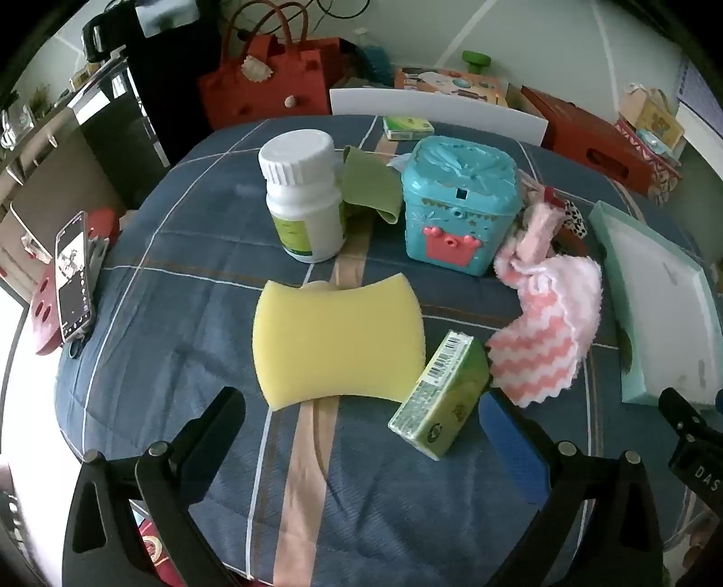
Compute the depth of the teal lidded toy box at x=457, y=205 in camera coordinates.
15.5 centimeters
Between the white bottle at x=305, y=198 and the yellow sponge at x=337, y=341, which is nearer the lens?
the yellow sponge
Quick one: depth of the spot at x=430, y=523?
12.9 centimeters
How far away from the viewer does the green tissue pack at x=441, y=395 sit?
12.9 centimeters
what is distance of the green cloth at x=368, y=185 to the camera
20.4 centimeters
